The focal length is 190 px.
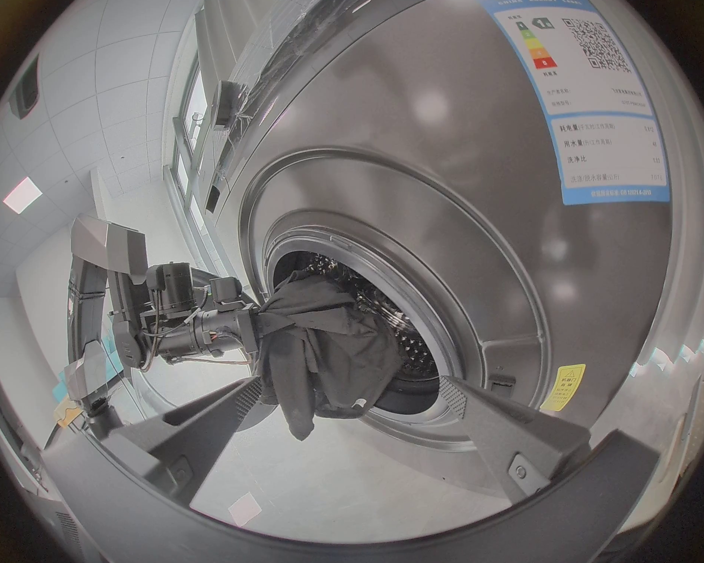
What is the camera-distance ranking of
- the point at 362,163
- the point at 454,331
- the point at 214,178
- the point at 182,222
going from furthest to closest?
the point at 182,222 → the point at 214,178 → the point at 454,331 → the point at 362,163

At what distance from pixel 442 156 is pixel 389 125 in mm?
32

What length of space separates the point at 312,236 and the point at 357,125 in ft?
0.342

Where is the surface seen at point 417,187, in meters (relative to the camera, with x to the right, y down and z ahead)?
(0.036, -0.050, 0.095)

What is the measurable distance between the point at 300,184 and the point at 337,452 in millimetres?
711

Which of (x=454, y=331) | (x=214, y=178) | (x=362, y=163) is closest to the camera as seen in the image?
(x=362, y=163)

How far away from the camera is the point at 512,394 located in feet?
0.372

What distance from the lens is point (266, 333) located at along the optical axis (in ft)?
0.668

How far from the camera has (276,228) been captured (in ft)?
0.711

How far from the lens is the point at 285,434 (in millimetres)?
592

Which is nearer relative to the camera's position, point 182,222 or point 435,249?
point 435,249

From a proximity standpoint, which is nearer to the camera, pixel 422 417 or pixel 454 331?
pixel 454 331

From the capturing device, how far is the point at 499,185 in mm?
68

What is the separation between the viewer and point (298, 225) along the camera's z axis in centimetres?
18.7

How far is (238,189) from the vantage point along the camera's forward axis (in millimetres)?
214

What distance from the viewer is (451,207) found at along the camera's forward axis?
3.49 inches

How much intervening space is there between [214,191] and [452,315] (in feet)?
1.235

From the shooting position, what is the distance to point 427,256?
117 millimetres

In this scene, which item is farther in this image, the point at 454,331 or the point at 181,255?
the point at 181,255

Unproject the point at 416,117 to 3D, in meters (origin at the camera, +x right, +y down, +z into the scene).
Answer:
(0.031, -0.079, 0.073)

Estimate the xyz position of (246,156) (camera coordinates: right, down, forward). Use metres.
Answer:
(-0.112, -0.132, 0.167)

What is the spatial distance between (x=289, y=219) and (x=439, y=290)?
158 mm

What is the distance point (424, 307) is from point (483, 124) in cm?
11.7
